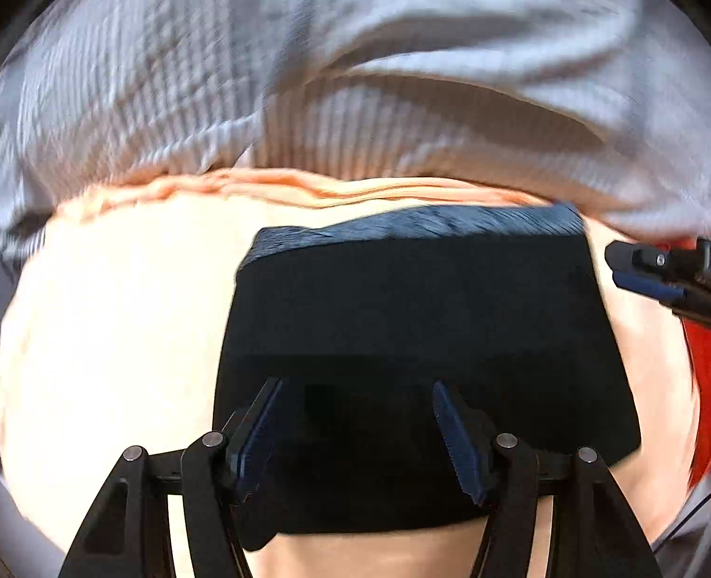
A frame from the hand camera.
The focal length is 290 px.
**Question:** Tell me the distance from the viewpoint to the dark navy pants near x=418, y=325.
Options: 0.150m | 0.228m
**Answer:** 0.150m

**Question:** How do the spot at x=313, y=74 and the spot at x=254, y=345 compare, which is closer to the camera?
Options: the spot at x=254, y=345 | the spot at x=313, y=74
**Answer:** the spot at x=254, y=345

**Question:** What's the spatial distance between the peach bedsheet near x=121, y=339 and the dark navy pants near x=418, y=325?
Options: 0.163m | 0.252m | 0.599m | 0.388m
**Answer:** 0.252m

**Question:** Range to the peach bedsheet near x=121, y=339?
Options: 0.337m | 0.200m | 0.963m | 0.570m
**Answer:** 0.200m

**Question:** Is the grey-and-white striped duvet near x=357, y=103 farther from the camera than the spot at x=452, y=338?
Options: Yes | No
**Answer:** Yes

**Question:** How far from the camera would you say the spot at x=112, y=323 is?
Options: 0.100m | 0.204m
**Answer:** 0.204m

**Question:** Along the viewing direction, how far away is the spot at x=149, y=232?
Options: 0.137m | 0.249m | 0.451m
**Answer:** 0.249m

